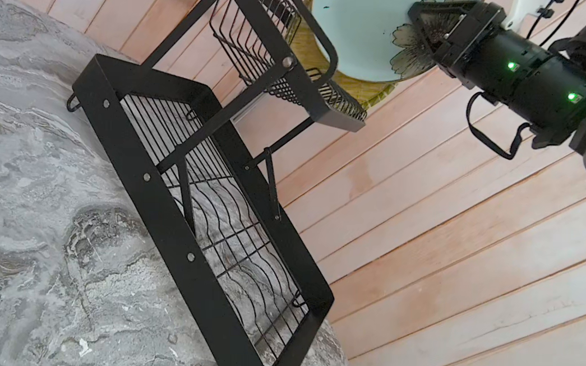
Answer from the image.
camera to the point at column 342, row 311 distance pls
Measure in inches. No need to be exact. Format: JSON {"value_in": 32}
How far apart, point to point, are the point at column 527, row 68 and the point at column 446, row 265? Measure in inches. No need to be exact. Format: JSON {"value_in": 16}
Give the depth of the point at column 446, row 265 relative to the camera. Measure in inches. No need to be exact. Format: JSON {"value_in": 29}
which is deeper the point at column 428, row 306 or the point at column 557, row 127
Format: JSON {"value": "point at column 428, row 306"}
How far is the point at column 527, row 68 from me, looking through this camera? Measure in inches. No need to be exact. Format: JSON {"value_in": 17}
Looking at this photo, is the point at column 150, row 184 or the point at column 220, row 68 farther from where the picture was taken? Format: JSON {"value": "point at column 220, row 68"}
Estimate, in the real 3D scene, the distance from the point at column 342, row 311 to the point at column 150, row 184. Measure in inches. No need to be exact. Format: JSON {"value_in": 21}
